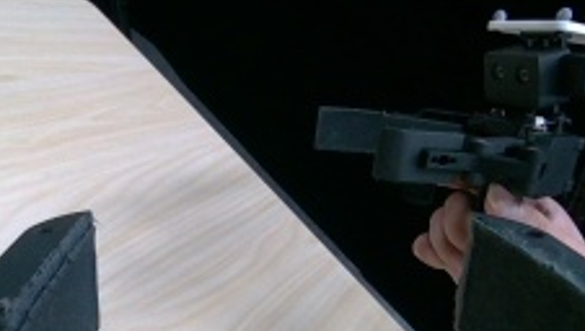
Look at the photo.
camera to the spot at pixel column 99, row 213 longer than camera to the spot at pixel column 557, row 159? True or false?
True.
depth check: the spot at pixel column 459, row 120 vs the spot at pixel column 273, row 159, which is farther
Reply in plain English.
The spot at pixel column 273, row 159 is farther.
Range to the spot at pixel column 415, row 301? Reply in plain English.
Around 143.2 centimetres.
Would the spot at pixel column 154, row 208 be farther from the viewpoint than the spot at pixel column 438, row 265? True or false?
True.
